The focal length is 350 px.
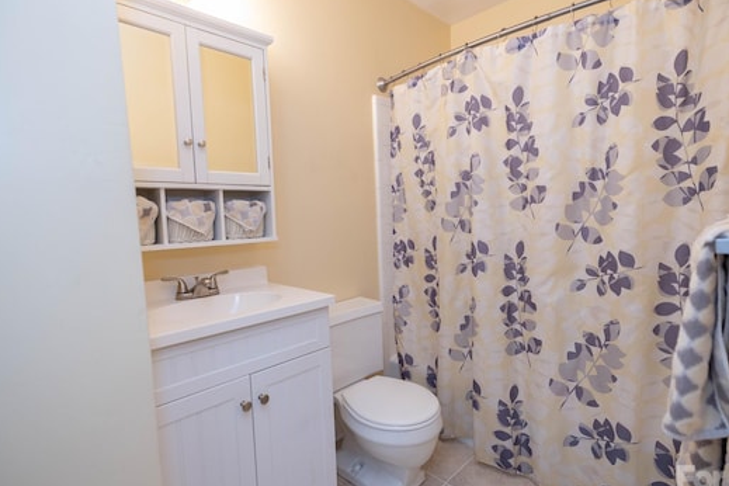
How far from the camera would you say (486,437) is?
1.70 meters

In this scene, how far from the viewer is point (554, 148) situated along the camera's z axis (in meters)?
1.42

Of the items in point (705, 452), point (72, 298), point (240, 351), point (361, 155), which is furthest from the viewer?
point (361, 155)

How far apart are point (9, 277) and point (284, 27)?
1.47 meters

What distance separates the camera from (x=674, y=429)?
0.56 metres

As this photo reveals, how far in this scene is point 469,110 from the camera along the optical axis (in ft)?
5.53

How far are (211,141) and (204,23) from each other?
404mm

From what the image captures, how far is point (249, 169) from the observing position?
145 cm

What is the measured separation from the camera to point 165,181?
123 cm

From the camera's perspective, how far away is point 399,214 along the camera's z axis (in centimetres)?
210

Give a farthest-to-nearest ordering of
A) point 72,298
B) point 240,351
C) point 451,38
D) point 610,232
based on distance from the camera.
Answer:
point 451,38, point 610,232, point 240,351, point 72,298

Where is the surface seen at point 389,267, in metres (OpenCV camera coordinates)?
(0.16, 0.15, 2.15)

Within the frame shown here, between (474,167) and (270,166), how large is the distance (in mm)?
921

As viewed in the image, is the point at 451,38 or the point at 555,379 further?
the point at 451,38

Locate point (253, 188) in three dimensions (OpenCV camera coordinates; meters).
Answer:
(-0.45, -0.22, 1.46)

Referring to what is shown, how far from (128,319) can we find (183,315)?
380mm

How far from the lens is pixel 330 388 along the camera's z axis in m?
1.34

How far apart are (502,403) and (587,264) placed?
76 cm

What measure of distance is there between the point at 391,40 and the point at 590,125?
128 centimetres

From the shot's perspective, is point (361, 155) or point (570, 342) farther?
point (361, 155)

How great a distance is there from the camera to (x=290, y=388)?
122 centimetres

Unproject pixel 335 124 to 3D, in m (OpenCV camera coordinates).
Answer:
(-0.15, -0.62, 1.87)
